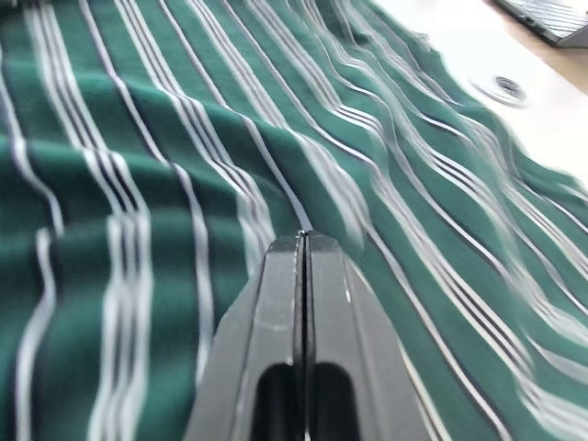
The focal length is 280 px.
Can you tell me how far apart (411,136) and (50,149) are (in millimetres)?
177

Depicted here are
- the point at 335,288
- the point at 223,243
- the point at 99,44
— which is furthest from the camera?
the point at 99,44

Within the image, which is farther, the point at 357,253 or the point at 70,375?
the point at 357,253

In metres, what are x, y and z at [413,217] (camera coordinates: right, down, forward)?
(0.058, -0.007, 0.137)

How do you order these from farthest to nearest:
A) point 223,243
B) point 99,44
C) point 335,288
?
point 99,44
point 223,243
point 335,288

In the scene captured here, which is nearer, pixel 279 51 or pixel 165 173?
pixel 165 173

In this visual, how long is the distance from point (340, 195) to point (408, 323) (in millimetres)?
59

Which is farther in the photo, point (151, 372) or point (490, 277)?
point (490, 277)

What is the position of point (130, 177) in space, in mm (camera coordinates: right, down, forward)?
(-63, -20, 105)

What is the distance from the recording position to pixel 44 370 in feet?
0.27

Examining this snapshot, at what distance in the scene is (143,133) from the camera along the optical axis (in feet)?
0.39

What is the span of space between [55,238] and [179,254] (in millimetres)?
41

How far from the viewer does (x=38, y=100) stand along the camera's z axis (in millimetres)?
116

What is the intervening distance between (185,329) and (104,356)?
0.03 meters

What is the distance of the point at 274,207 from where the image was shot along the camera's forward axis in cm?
11.5

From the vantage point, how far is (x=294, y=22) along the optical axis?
0.21 m

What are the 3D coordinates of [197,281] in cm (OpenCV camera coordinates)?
(-3.4, 1.7, 9.7)

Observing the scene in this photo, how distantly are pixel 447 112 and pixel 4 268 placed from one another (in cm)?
23.9

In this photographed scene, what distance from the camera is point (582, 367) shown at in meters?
0.12

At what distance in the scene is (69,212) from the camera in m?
0.10

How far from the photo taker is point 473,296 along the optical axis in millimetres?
123

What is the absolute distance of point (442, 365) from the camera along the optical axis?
0.11 metres
